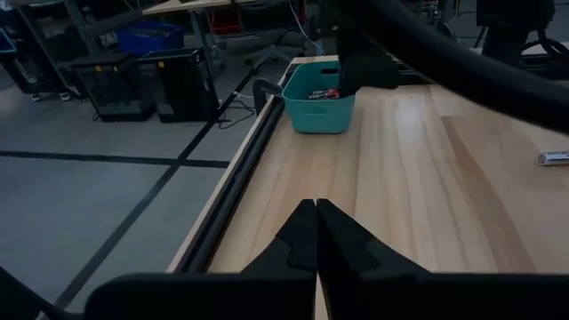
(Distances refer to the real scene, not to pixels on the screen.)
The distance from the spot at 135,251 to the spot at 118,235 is 0.18 m.
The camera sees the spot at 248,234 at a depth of 0.30 m.
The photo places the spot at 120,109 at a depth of 2.52 m.
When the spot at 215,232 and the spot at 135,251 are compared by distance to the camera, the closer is the spot at 215,232.
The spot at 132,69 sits 2.37 m from the camera.
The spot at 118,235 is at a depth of 1.47 m.
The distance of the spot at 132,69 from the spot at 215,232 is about 2.55 m.
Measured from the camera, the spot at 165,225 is 1.49 m away.
